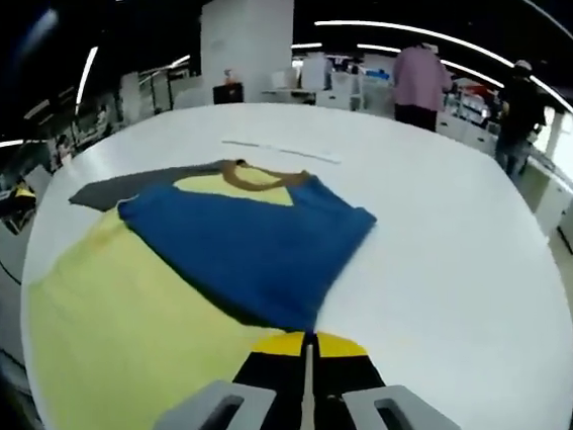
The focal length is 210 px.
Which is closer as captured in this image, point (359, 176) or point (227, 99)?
point (359, 176)

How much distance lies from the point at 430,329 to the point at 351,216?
13.2cm

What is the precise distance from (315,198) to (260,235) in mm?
85

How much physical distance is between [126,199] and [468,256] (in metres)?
0.460

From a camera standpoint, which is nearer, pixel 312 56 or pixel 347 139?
pixel 347 139

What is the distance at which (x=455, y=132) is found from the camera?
144.8cm

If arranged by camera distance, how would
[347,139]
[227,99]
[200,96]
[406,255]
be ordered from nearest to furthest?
[406,255], [347,139], [200,96], [227,99]

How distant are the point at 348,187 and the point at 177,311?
0.237m

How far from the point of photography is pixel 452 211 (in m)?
0.226

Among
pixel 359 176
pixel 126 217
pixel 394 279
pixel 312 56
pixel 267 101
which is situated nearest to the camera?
pixel 394 279

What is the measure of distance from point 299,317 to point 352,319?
0.037 metres

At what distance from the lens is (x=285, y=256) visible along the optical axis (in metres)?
0.166

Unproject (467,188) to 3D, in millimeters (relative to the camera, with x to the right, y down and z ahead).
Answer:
(325, -57, 286)

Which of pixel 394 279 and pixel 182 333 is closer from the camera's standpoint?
pixel 182 333

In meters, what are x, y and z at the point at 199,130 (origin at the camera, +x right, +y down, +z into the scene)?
(-0.282, -0.276, 0.614)

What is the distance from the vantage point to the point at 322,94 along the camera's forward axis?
6.706 feet

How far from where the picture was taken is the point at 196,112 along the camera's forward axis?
1.030m

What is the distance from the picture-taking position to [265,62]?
2.471 meters

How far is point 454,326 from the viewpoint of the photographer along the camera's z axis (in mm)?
108

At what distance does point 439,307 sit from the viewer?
125 mm

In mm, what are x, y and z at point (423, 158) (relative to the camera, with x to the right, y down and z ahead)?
(295, -131, 388)

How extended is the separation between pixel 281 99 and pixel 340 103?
3.868ft

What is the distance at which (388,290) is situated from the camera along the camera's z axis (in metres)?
0.144
